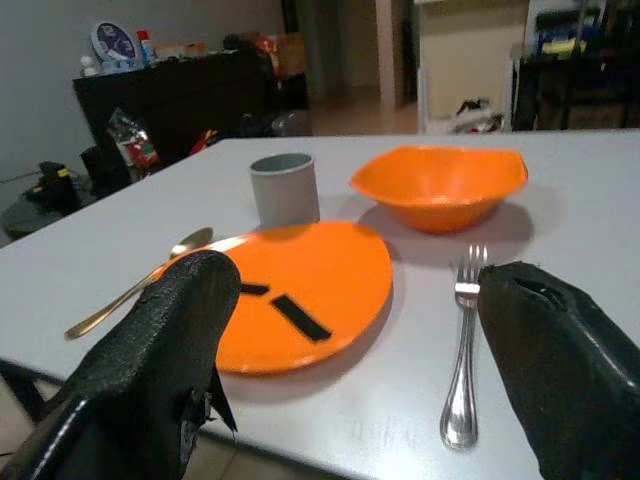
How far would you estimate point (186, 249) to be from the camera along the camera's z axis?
46.6 cm

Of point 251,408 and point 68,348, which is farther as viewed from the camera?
point 68,348

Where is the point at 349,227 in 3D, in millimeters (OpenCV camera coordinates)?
(30, -18, 432)

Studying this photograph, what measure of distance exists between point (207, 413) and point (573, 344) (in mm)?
68

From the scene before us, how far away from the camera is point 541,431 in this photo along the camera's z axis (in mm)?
75

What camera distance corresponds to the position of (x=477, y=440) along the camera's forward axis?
217mm

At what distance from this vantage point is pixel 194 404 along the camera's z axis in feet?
0.243

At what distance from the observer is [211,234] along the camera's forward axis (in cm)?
48.9

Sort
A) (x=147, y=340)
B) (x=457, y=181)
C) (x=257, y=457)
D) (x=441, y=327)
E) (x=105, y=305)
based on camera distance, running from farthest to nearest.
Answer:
(x=457, y=181) → (x=105, y=305) → (x=441, y=327) → (x=257, y=457) → (x=147, y=340)

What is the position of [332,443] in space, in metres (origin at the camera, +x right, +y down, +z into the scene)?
(0.006, 0.112, 0.229)

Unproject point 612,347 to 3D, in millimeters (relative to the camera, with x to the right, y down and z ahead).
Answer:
(46, 16, 64)

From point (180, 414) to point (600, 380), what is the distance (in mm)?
67

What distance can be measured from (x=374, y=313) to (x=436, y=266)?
9.7 cm

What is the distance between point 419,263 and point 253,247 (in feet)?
0.564

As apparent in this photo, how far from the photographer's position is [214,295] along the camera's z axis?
0.088 metres

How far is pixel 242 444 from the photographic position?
240 millimetres

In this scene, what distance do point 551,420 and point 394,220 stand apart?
404mm

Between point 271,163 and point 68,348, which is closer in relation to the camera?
point 68,348

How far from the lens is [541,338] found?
0.245 feet

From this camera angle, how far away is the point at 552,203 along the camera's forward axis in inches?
18.13

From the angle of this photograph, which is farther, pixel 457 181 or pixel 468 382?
pixel 457 181

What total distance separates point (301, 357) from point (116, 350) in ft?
0.723

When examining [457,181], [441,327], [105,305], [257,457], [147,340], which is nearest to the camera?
[147,340]
